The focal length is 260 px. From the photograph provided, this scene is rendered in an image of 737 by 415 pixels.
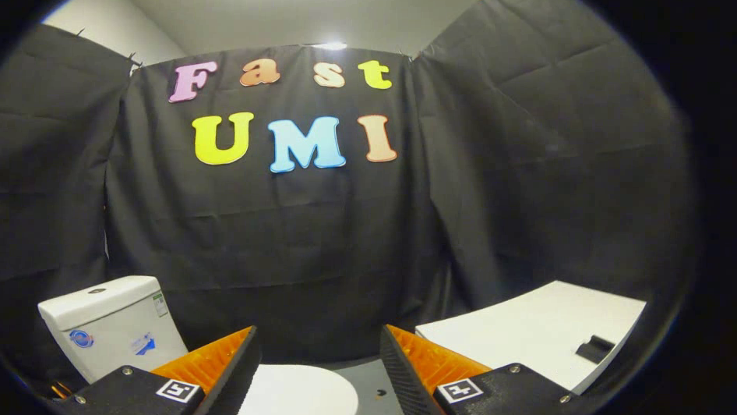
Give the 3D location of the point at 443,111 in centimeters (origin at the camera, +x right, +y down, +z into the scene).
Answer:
(38.2, -53.4, 113.8)

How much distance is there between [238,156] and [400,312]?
1.120m

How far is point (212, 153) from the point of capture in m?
0.994

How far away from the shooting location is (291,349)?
0.962 metres

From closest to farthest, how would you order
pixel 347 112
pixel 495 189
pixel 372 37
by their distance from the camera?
pixel 495 189
pixel 347 112
pixel 372 37

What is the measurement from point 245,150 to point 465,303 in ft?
3.975

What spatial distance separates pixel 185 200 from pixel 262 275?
1.718 feet

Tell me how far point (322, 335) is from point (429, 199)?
0.852 metres

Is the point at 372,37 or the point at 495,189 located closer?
the point at 495,189

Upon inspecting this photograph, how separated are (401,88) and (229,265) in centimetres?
140.1

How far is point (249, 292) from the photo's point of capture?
0.936m

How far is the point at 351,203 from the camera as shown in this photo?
1104mm

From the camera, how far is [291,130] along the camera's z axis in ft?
3.634

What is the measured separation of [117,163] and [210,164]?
553mm

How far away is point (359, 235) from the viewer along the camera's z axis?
108.8cm

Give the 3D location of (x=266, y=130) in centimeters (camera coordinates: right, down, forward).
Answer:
(-46.1, -42.2, 108.1)

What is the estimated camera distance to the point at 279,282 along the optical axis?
38.17 inches

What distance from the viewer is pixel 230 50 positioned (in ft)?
3.761

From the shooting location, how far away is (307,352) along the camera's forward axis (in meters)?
0.980

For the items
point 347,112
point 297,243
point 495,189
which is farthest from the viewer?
point 347,112

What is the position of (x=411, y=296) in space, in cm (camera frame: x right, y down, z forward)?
(21.1, 46.3, 110.0)

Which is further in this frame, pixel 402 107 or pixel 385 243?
pixel 402 107

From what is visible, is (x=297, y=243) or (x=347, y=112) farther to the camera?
(x=347, y=112)
